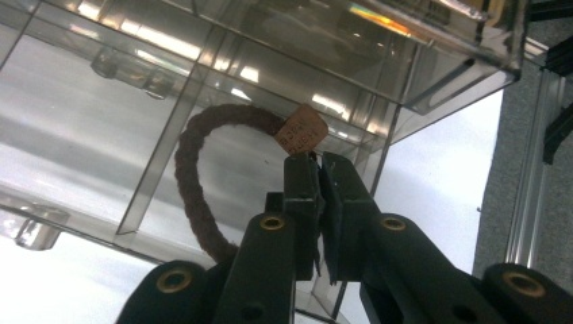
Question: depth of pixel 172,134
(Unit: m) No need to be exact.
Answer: about 0.15 m

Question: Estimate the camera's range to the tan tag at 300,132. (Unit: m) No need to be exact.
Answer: about 0.12 m

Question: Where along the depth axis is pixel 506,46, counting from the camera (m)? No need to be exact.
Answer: about 0.07 m

